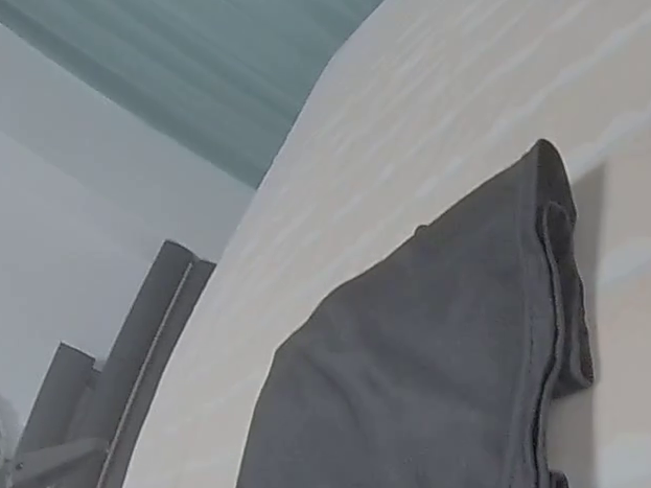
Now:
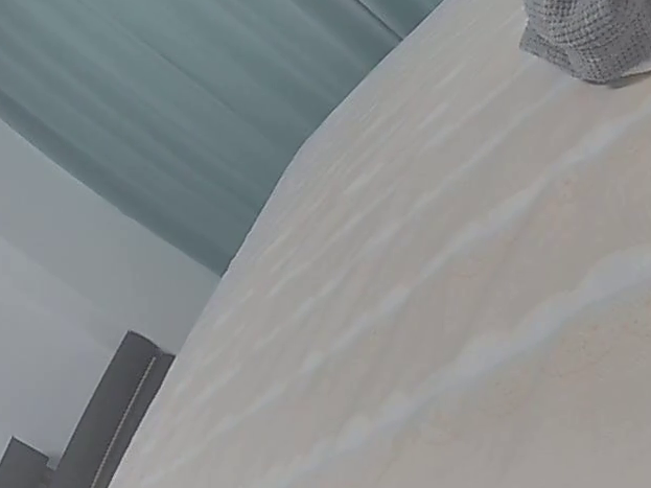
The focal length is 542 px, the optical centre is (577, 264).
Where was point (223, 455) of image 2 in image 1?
[312, 253]
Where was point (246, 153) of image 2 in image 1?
[275, 68]
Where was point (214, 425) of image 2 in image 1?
[297, 246]
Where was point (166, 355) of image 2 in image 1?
[204, 262]
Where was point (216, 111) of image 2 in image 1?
[248, 29]
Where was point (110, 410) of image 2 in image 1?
[151, 314]
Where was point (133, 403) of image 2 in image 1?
[172, 307]
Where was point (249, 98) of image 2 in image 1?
[279, 16]
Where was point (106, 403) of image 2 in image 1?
[147, 308]
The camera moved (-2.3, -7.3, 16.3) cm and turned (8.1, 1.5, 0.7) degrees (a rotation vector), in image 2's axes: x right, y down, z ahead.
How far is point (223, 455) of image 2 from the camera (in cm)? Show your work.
In image 1: (312, 253)
Lens distortion: too large to triangulate
Depth ≈ 33.7 cm
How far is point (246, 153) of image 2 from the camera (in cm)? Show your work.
In image 1: (275, 68)
Lens distortion: too large to triangulate
Depth ≈ 181.1 cm
